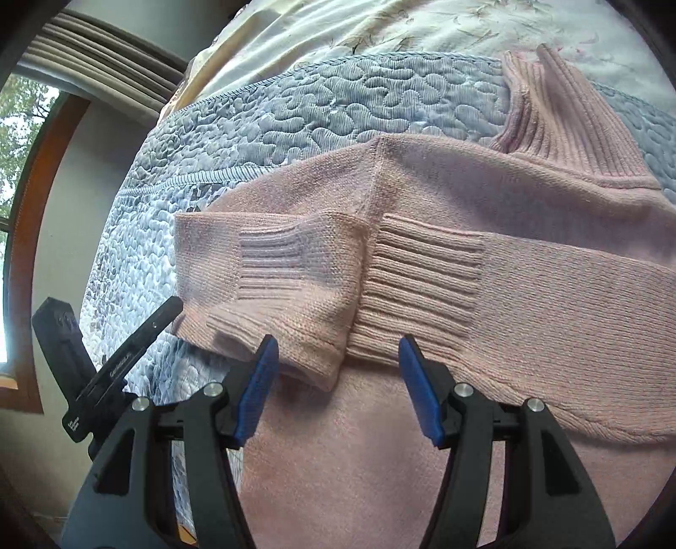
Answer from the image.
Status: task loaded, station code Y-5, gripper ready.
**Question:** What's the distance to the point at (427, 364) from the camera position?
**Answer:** 9.3 cm

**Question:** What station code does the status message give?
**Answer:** The station code is Y-5.

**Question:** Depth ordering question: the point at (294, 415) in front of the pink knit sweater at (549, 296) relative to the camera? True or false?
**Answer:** false

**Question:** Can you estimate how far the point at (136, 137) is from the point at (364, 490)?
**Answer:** 126.8 cm

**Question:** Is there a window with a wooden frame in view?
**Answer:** Yes, on the left side.

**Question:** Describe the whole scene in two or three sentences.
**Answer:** A knitted garment with ribbed cuffs and a high ribbed collar lies on a bed, with its sleeves folded across the body. Under it is a pale blue-grey quilted cover, with a lighter fabric beyond. Black gripper fingers with blue pads reach in from the bottom, and part of a window shows on the left.

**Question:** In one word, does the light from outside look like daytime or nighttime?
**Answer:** Daytime

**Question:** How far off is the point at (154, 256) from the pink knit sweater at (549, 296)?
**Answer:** 43.7 cm

